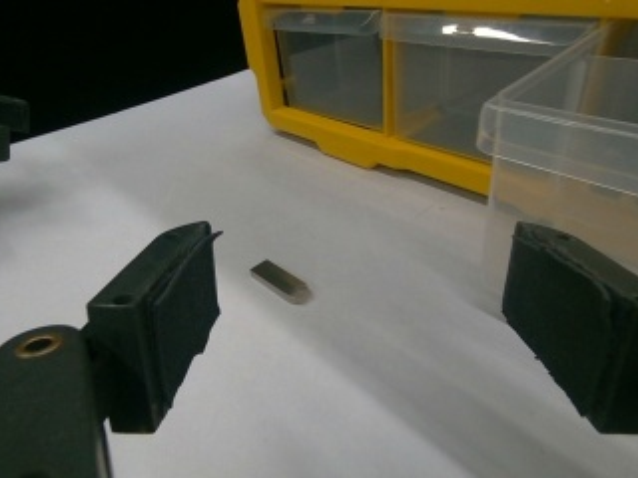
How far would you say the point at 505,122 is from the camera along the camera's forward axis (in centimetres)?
12.4

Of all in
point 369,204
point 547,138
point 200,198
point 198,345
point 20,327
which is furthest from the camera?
point 200,198

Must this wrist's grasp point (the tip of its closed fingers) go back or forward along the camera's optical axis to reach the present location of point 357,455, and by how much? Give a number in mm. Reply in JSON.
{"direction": "forward", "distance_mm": 37}

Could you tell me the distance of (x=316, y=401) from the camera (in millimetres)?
168

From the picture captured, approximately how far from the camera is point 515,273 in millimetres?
98

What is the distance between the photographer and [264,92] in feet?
1.226

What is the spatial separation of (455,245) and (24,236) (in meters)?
0.277

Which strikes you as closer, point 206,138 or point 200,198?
point 200,198

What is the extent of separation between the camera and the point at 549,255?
87mm

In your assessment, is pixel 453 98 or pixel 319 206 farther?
pixel 319 206

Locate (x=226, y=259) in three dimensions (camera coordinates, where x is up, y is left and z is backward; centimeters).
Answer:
(-1.2, 5.3, -24.8)

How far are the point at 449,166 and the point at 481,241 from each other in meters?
0.057

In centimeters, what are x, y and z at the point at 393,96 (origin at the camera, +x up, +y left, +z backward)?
(9.3, -4.9, -28.3)

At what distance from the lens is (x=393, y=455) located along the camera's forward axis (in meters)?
0.148

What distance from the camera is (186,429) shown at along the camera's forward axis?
164mm

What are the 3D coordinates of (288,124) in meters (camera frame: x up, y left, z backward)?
(0.096, 0.026, -0.365)

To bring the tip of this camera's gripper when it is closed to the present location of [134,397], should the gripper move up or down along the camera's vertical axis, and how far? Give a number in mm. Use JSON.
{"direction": "down", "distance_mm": 18}

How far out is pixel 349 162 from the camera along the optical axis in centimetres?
32.8

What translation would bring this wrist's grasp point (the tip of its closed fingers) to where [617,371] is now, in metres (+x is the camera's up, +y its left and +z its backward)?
(-0.014, -0.040, 0.040)

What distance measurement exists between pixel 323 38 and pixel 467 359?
0.780 ft

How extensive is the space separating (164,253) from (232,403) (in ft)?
0.341

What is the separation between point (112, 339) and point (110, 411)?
0.046ft

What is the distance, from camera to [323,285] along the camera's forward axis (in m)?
0.222

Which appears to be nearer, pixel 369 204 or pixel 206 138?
pixel 369 204

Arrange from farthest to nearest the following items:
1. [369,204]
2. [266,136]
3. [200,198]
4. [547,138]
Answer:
[266,136] → [200,198] → [369,204] → [547,138]

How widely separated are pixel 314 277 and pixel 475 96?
135mm

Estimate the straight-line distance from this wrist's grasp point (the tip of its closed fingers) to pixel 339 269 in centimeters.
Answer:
11.9
